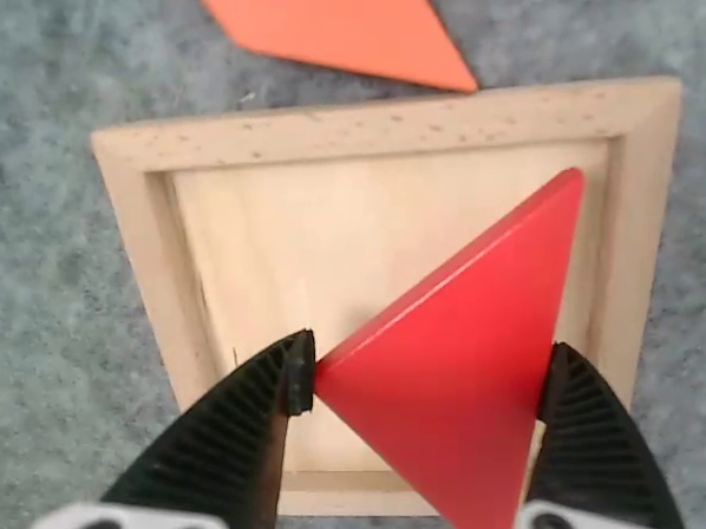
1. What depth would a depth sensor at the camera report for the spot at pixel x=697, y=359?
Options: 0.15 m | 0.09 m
0.15 m
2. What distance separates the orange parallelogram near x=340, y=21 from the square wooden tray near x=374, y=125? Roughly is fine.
0.02 m
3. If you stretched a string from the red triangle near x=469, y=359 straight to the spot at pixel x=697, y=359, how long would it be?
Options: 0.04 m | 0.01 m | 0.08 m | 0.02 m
0.08 m
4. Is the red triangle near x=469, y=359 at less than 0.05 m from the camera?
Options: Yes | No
No
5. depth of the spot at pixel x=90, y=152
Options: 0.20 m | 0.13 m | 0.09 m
0.13 m
